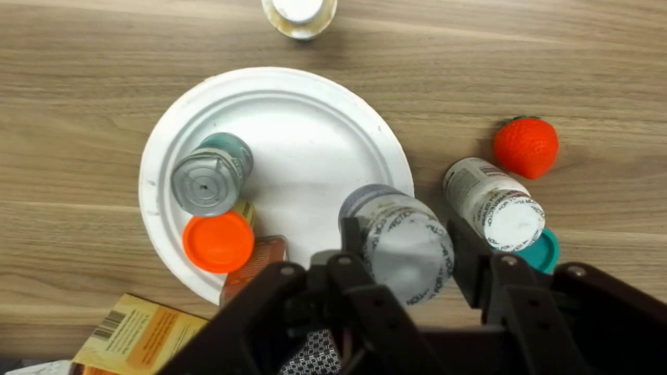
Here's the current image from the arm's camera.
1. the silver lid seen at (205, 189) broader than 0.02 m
Yep
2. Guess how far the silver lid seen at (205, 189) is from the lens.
About 0.252 m
